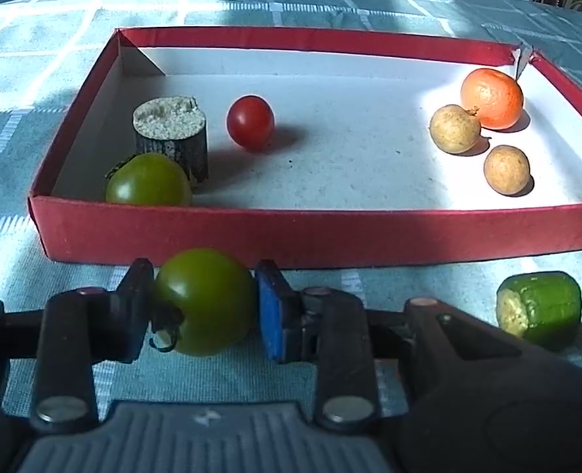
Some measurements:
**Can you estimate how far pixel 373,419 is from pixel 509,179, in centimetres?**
21.0

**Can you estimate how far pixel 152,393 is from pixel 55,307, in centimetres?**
7.2

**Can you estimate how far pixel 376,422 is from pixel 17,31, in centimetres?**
45.4

